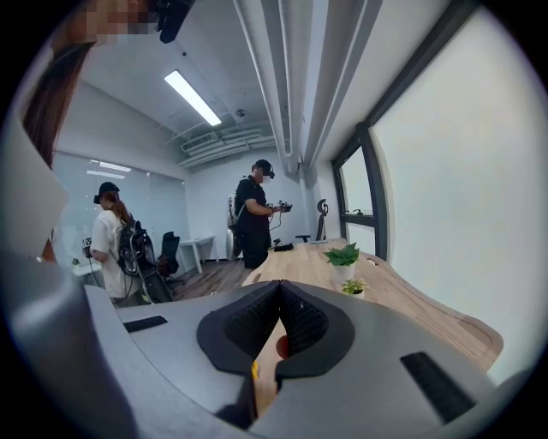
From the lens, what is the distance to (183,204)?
3073 millimetres

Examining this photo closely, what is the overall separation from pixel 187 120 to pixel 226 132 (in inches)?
36.81

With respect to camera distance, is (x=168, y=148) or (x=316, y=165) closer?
(x=316, y=165)

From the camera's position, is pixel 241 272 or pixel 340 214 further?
pixel 241 272

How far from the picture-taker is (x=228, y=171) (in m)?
3.133

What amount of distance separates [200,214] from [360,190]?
361.9 centimetres

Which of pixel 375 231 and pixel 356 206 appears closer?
pixel 375 231

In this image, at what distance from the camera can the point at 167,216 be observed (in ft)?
8.200

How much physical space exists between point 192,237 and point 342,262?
390.6 cm

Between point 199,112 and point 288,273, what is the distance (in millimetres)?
2520

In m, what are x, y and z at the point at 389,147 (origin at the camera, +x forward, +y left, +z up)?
(0.750, -0.847, 0.551)

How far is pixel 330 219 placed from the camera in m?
1.896

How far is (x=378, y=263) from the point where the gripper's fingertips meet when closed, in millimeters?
765

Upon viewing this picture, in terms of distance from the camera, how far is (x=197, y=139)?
2.453 meters

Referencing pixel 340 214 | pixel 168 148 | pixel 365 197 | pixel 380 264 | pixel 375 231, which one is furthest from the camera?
pixel 168 148

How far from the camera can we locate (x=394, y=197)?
2.719ft

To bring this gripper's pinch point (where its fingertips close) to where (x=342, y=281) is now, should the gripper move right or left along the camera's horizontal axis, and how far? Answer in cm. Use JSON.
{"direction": "right", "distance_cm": 28.3}

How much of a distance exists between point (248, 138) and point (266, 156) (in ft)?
2.023

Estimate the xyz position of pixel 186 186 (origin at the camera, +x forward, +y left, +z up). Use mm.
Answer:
(3180, 2660, 904)

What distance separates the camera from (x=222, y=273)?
250.6 centimetres

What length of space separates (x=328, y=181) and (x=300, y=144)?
27.21 inches

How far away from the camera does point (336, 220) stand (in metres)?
1.892

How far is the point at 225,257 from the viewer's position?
3.237 meters

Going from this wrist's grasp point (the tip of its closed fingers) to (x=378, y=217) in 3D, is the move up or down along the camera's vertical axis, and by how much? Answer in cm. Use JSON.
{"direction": "up", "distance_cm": 6.0}

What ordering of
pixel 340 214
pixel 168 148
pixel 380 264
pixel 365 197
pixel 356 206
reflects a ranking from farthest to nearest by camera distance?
pixel 168 148, pixel 340 214, pixel 356 206, pixel 365 197, pixel 380 264

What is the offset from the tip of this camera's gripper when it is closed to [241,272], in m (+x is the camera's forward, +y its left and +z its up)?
(2.428, 0.779, -1.073)

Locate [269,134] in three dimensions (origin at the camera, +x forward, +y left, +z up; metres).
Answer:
(2.682, 0.238, 1.935)
